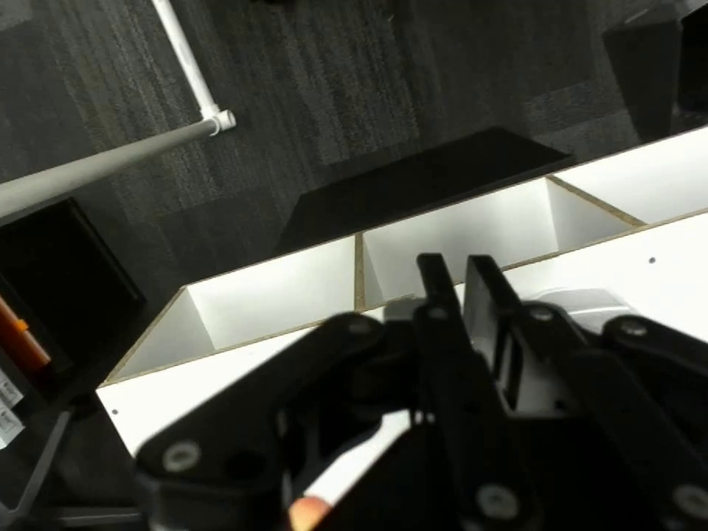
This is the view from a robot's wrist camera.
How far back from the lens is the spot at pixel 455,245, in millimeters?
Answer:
About 861 millimeters from the camera.
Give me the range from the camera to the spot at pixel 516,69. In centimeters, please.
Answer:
Its depth is about 122.2 centimeters.
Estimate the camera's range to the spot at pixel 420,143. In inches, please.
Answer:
The depth is 50.5 inches.
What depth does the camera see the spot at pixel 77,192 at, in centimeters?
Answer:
Maybe 133.4 centimeters.
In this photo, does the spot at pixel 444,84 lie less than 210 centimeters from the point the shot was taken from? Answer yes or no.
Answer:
yes
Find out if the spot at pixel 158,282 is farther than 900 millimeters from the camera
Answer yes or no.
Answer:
yes
